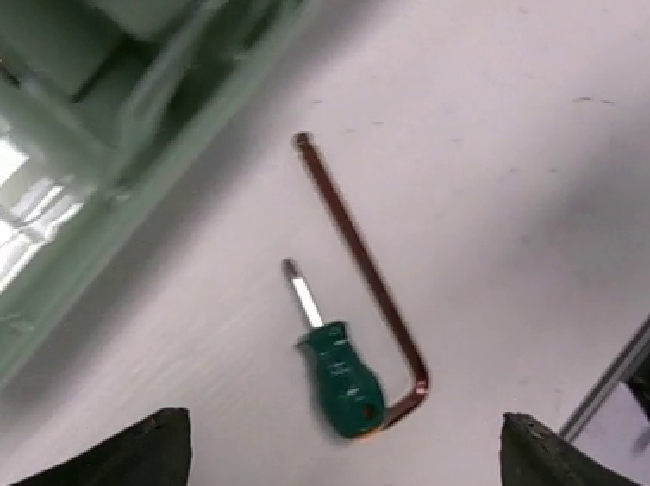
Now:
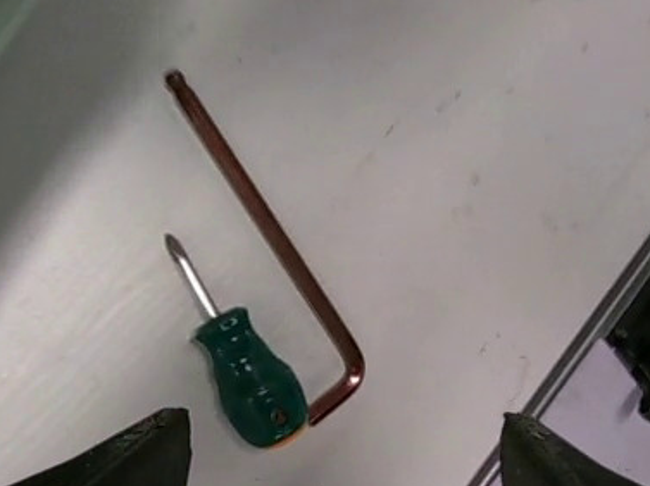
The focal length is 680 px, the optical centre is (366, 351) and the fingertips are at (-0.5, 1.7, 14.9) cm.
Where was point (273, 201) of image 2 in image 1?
[368, 240]
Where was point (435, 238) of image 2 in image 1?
[491, 283]
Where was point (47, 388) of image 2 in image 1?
[179, 374]
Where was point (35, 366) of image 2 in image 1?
[171, 356]
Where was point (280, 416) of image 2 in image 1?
[367, 411]
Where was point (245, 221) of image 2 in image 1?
[346, 253]
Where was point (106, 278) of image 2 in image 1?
[235, 289]
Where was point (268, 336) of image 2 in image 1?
[360, 347]
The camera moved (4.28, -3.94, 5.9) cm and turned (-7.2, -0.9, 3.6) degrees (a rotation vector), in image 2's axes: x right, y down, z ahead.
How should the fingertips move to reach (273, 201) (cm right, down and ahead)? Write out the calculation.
Match in image 1: (368, 240)
Lens distortion: small
Corrected for the turn = (368, 240) rotated by (7.2, 0.9, -3.6) degrees = (369, 150)
Shift in x = 369 - 273 = 96 px
Pixels from centre = 369 - 366 = 3 px
Depth = (focal length * move right - pixels from centre * move ahead) / shift = (680 * 4.28 - 3 * 5.9) / 96 = (2910.4 - 17.7) / 96 = 2892.7 / 96 = 30.1 cm
Right of the camera = (x - centre x) * depth / focal length = (273 - 366) * 30.1 / 680 = -4.1 cm
Down from the camera = (y - centre y) * depth / focal length = (201 - 351) * 30.1 / 680 = -6.6 cm
Offset = (right, down, depth) - fingertips = (-4.1, -6.6, 30.1) - (-0.5, 1.7, 14.9) = (-3.6, -8.3, 15.2) cm
Between the fingers? no
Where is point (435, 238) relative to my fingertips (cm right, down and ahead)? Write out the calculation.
Match in image 1: (491, 283)
Lens distortion: small
Corrected for the turn = (491, 283) rotated by (7.2, 0.9, -3.6) degrees = (498, 187)
Shift in x = 498 - 435 = 63 px
Pixels from centre = 498 - 366 = 132 px
Depth = (focal length * move right - pixels from centre * move ahead) / shift = (680 * 4.28 - 132 * 5.9) / 63 = (2910.4 - 778.8) / 63 = 2131.6 / 63 = 33.8 cm
Right of the camera = (x - centre x) * depth / focal length = (435 - 366) * 33.8 / 680 = 3.4 cm
Down from the camera = (y - centre y) * depth / focal length = (238 - 351) * 33.8 / 680 = -5.6 cm
Offset = (right, down, depth) - fingertips = (3.4, -5.6, 33.8) - (-0.5, 1.7, 14.9) = (3.9, -7.3, 18.9) cm
Between the fingers? no
